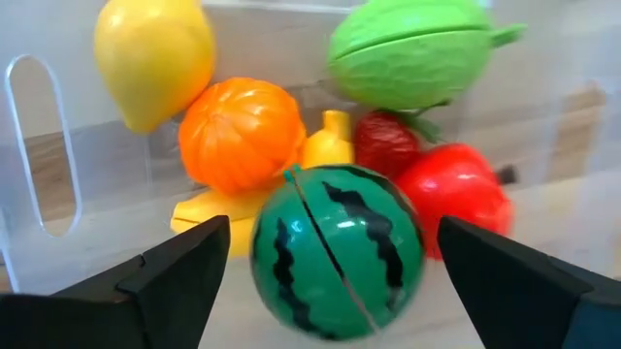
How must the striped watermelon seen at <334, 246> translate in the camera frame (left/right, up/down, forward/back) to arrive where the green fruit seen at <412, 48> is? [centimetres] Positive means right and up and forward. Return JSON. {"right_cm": 3.0, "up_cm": 6.7, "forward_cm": 2.0}
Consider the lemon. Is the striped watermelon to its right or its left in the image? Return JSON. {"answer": "right"}
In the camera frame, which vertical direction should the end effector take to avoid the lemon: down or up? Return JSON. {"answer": "down"}
